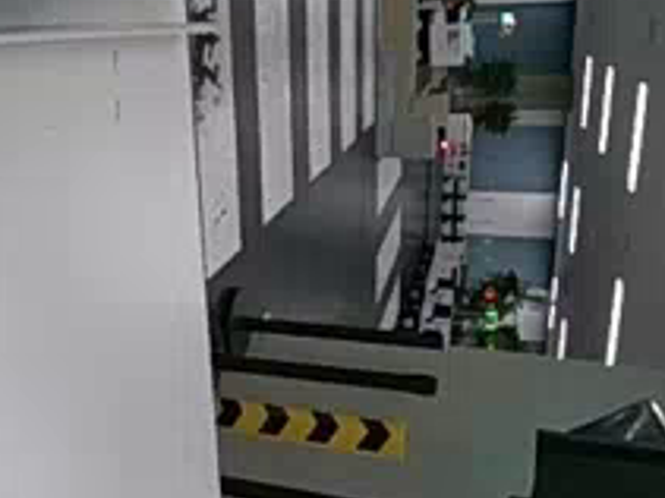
Question: Estimate how far from the lens the spot at (178, 275) is.
[1] 1.6 meters
[2] 0.6 meters
[3] 1.0 meters
[4] 0.4 meters
Answer: 2

Question: Estimate how far from the lens the spot at (609, 174) is.
[1] 9.6 meters
[2] 83.1 meters
[3] 19.7 meters
[4] 40.5 meters
Answer: 1

Question: Estimate how far from the lens the spot at (310, 332) is.
[1] 2.9 meters
[2] 0.8 meters
[3] 1.5 meters
[4] 0.4 meters
Answer: 1

Question: Estimate how far from the lens the spot at (458, 357) is.
[1] 4.3 meters
[2] 3.1 meters
Answer: 2

Question: Estimate how far from the lens the spot at (61, 156) is.
[1] 0.4 meters
[2] 0.9 meters
Answer: 1

Question: Estimate how far from the lens the spot at (625, 275) is.
[1] 5.9 meters
[2] 11.8 meters
[3] 8.3 meters
Answer: 3

Question: need distance the spot at (609, 174) to the spot at (458, 357)
[1] 7.4 meters
[2] 26.7 meters
[3] 14.1 meters
[4] 3.9 meters
Answer: 1

